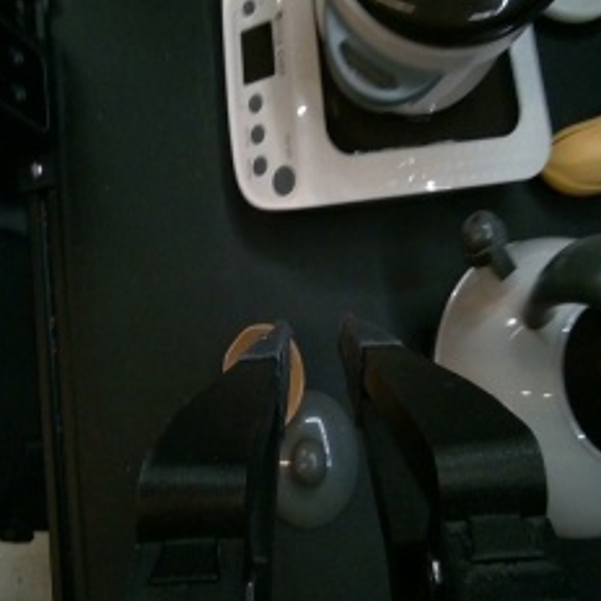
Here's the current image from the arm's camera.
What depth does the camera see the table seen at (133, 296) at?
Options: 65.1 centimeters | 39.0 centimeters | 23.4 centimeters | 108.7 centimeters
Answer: 23.4 centimeters
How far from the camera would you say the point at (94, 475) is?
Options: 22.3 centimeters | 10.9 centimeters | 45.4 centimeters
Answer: 22.3 centimeters
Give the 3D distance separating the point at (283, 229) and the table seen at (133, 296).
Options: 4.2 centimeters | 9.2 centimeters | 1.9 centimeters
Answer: 9.2 centimeters
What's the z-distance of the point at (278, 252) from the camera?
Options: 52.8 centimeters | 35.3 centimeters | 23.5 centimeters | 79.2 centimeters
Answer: 23.5 centimeters
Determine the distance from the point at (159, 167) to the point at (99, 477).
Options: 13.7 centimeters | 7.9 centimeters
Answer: 13.7 centimeters
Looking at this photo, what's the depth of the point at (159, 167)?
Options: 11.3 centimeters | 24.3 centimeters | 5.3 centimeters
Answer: 24.3 centimeters
